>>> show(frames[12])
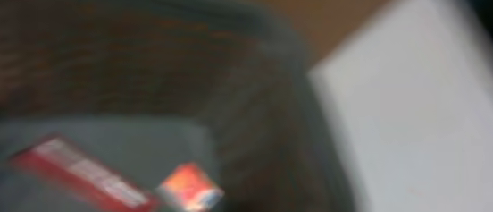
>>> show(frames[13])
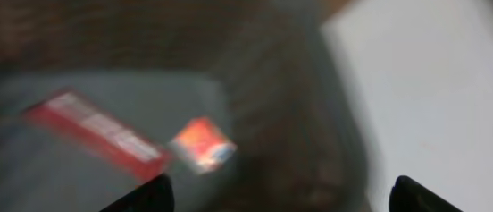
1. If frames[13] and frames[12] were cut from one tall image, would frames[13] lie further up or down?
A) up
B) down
B
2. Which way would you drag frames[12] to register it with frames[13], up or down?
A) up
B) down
A
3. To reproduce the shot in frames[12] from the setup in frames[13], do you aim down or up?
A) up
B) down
A
